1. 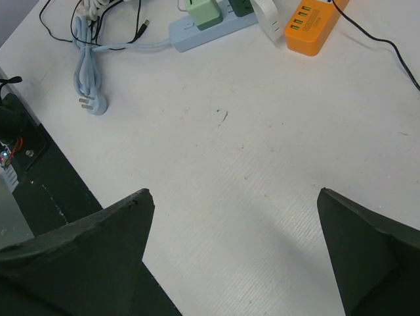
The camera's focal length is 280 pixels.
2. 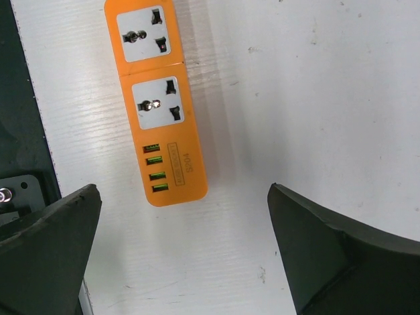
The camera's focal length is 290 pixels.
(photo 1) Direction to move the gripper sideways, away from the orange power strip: left.
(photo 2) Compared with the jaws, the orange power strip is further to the left in the image.
